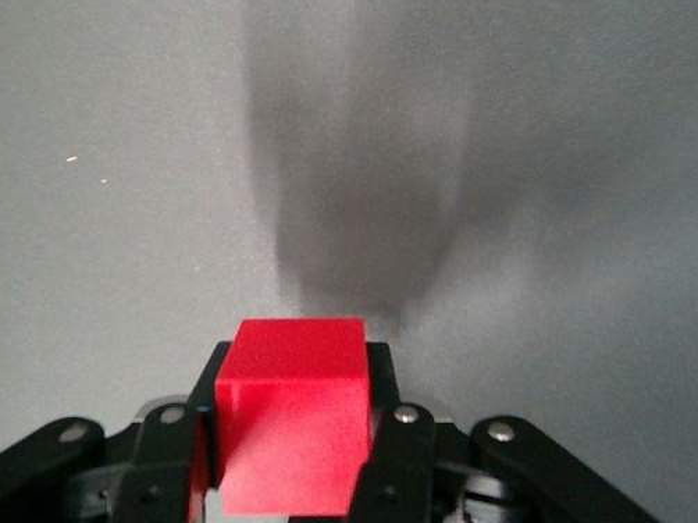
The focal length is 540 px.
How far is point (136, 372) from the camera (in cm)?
20.1
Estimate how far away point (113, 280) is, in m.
0.191
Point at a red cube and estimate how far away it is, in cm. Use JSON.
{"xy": [292, 377], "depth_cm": 12.0}
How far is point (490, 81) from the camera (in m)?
0.148
